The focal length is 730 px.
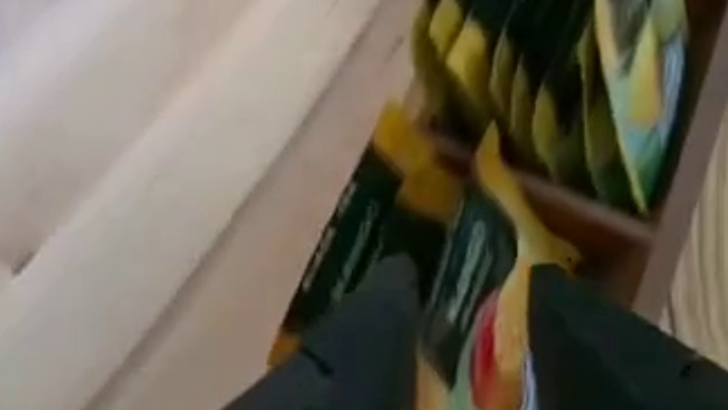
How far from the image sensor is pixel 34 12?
0.226 metres

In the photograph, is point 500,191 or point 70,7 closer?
point 500,191

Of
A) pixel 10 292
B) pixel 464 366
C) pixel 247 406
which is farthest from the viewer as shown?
pixel 10 292

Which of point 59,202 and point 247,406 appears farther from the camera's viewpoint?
point 59,202

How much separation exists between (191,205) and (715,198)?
167mm

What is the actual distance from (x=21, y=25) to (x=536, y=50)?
6.23 inches

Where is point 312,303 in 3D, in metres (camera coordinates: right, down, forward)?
(-0.010, 0.020, 0.153)

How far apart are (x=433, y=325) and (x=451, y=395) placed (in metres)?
0.015

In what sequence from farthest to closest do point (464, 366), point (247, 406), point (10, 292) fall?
point (10, 292)
point (464, 366)
point (247, 406)

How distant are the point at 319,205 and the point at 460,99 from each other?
7.7cm

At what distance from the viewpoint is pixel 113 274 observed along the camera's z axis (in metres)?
0.214

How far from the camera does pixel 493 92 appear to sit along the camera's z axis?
0.510 ft

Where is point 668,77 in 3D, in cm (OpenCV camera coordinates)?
(7.7, -3.2, 17.7)

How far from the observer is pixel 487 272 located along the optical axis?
0.158 m

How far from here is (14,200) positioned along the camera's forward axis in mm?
215

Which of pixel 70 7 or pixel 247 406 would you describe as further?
pixel 70 7

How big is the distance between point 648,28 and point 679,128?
29 millimetres

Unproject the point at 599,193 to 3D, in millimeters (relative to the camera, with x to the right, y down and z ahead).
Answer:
(56, -3, 169)

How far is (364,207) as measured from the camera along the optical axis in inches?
6.13

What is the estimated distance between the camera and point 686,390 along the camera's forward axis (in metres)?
0.066

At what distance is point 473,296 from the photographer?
15.7 cm

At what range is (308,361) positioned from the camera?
0.241ft
